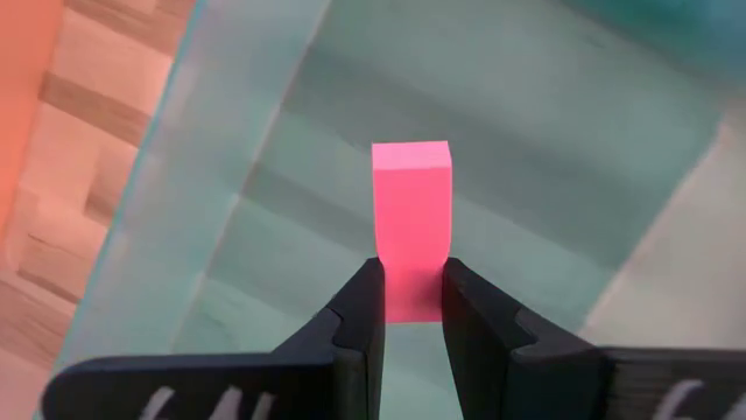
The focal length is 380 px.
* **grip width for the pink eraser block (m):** 0.02
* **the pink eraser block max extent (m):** 0.05
